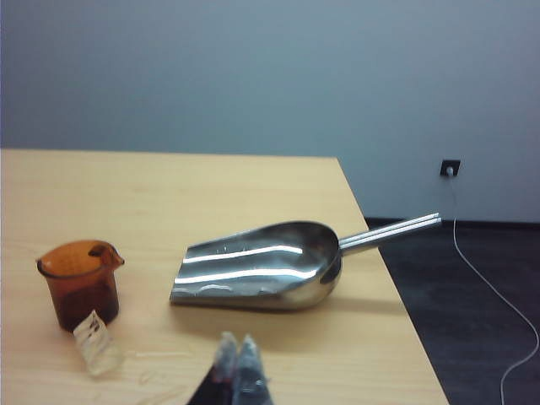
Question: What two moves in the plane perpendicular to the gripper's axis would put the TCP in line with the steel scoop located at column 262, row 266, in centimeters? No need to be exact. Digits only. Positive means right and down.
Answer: -1, 18

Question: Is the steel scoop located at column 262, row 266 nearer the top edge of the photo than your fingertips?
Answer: yes

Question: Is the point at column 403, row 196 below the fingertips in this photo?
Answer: no

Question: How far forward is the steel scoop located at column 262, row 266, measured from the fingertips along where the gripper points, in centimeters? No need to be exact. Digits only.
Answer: 24

